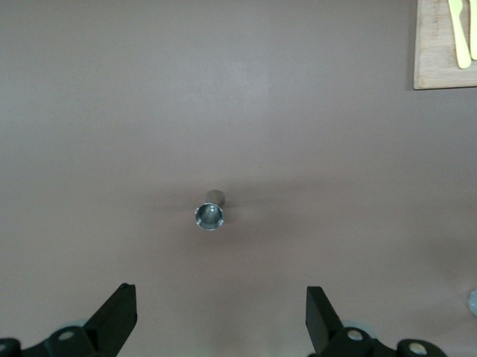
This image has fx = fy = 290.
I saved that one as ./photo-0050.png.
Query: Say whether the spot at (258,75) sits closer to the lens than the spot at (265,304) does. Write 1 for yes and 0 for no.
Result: 1
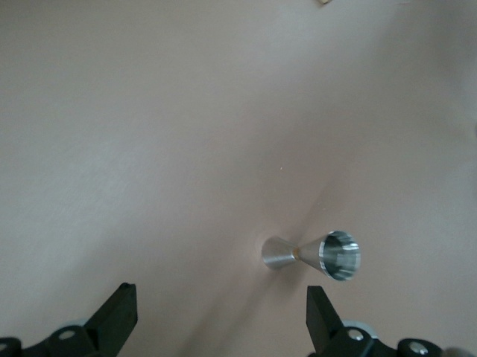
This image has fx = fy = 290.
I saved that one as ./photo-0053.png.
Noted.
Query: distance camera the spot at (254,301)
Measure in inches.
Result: about 13.4 inches
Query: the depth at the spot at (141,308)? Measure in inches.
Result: about 11.3 inches
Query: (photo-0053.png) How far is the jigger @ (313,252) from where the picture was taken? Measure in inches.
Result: about 11.2 inches
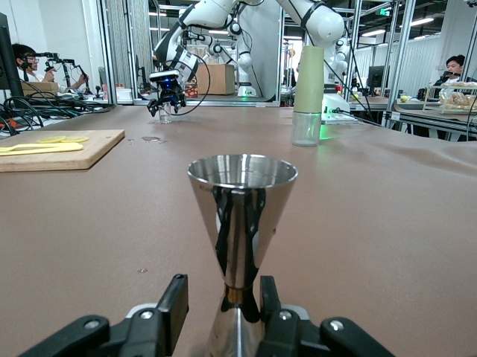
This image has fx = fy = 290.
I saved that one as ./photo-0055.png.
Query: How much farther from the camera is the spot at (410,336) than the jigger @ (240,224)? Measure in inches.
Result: about 3.3 inches
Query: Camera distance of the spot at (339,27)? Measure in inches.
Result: about 40.5 inches
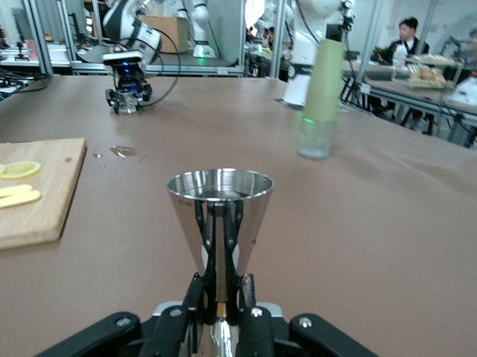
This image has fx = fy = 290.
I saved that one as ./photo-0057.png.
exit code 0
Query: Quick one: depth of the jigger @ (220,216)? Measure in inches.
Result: about 4.2 inches
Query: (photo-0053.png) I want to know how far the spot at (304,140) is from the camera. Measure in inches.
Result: about 16.9 inches
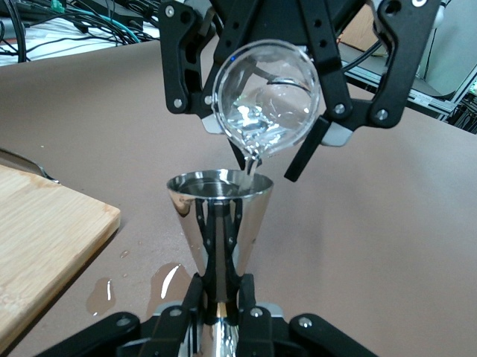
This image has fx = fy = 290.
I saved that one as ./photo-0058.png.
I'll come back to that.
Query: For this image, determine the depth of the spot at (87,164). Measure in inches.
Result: about 11.7 inches
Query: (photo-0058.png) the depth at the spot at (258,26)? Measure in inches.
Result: about 6.0 inches
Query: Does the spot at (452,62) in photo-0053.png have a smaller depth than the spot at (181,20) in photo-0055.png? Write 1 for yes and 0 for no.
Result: 1
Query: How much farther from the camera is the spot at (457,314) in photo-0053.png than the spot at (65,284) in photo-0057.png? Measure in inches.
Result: 8.1 inches
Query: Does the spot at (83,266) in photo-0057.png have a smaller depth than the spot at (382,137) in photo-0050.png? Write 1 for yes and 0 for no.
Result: 1
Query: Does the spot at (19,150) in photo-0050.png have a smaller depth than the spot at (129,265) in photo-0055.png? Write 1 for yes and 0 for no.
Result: 0
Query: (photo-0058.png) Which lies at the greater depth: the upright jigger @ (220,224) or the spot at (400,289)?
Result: the spot at (400,289)
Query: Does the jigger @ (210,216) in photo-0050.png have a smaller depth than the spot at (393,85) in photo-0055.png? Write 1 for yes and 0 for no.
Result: 1
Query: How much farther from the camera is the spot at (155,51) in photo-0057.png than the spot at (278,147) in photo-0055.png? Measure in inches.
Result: 6.9 inches
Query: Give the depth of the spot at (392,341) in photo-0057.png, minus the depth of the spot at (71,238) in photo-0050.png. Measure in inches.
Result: -14.0 inches
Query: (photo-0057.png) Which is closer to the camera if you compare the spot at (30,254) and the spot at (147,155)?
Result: the spot at (30,254)
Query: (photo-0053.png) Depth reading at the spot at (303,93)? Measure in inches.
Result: about 17.6 inches
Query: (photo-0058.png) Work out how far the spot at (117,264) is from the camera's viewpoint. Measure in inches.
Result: about 8.6 inches
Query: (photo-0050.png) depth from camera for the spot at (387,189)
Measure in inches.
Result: about 23.5 inches
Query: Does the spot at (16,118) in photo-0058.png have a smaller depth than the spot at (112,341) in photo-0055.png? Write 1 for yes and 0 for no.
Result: 0
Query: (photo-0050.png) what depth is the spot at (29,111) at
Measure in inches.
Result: about 21.9 inches
